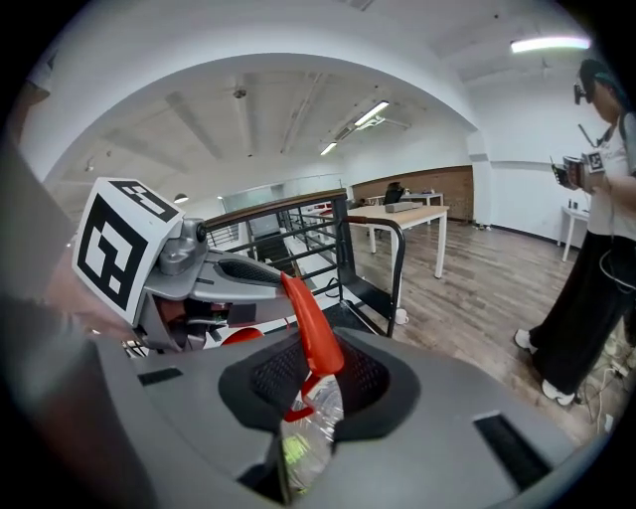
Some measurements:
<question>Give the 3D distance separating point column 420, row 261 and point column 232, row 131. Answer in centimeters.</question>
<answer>573.7 cm.</answer>
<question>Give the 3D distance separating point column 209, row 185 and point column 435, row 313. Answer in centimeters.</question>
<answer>772.6 cm.</answer>
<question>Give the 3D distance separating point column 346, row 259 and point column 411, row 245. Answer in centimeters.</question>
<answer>179.1 cm.</answer>
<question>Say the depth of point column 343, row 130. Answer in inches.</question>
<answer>145.3 in.</answer>
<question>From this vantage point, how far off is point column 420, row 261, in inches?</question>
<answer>70.6 in.</answer>
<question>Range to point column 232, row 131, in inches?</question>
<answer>131.8 in.</answer>
